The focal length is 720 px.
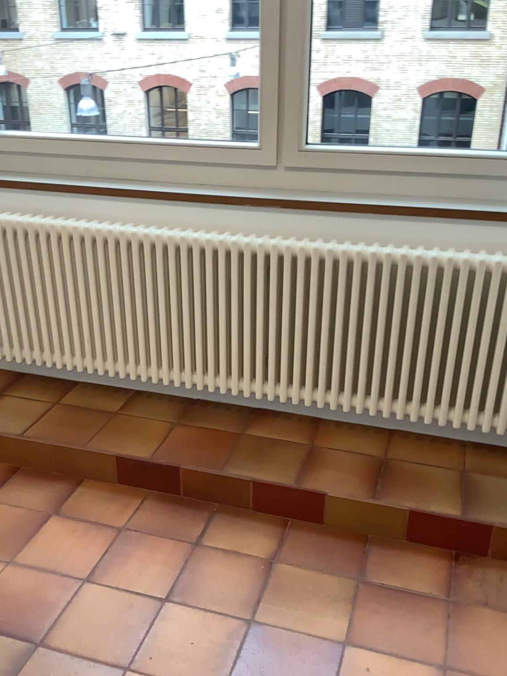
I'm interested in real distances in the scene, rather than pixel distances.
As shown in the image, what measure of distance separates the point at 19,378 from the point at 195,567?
1281 mm

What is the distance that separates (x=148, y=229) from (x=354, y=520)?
3.91ft

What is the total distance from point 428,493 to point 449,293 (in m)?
0.64

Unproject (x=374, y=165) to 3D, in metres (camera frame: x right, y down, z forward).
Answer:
(0.40, -0.57, 2.41)

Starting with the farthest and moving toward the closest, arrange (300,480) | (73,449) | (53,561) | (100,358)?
(100,358), (73,449), (300,480), (53,561)

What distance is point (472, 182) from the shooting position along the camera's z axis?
7.58ft

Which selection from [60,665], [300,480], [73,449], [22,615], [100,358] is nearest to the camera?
[60,665]

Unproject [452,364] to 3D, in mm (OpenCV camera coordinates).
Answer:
(661, 90, 2411)

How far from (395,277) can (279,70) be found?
0.76 meters

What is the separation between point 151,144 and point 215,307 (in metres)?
0.66

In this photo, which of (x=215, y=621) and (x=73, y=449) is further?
(x=73, y=449)

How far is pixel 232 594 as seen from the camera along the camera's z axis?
201cm

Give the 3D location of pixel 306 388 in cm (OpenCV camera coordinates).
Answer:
(19, 18, 256)

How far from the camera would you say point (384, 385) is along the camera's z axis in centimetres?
249

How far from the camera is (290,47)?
2306mm

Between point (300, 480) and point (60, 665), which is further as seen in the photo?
point (300, 480)

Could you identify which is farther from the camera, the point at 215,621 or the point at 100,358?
the point at 100,358

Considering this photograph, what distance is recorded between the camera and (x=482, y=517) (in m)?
2.15

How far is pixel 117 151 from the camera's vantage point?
2.67 metres

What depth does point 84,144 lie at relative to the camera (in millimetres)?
2710

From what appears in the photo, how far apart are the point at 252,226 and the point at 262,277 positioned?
0.17 metres

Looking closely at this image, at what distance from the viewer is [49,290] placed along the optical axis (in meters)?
2.69

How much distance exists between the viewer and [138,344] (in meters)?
2.69
